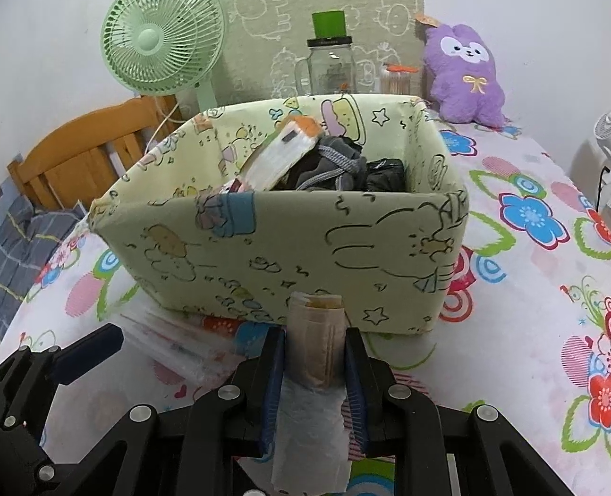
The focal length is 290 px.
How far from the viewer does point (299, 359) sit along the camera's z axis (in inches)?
4.20

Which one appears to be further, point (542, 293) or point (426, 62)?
point (426, 62)

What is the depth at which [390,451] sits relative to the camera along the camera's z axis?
62 millimetres

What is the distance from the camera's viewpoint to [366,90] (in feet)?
1.73

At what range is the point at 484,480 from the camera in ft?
0.14

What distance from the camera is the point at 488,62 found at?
0.35m

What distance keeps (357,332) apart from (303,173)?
11.1 centimetres

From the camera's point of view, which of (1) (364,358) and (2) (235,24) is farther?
(2) (235,24)

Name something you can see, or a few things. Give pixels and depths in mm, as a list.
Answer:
- fabric box [286,242]: 121 mm

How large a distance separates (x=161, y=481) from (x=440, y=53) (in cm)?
57.8

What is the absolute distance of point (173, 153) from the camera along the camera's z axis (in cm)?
20.3

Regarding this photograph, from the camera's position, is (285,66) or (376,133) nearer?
(376,133)

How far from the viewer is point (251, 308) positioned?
0.17m

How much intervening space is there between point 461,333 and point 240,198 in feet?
0.48

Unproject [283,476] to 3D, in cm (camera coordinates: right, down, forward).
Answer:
(-0.9, 8.3, 8.2)

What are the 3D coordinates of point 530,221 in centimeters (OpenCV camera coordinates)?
(21.2, -2.8, 21.5)

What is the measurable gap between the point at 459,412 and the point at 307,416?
59 mm

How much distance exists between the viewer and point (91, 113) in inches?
22.71
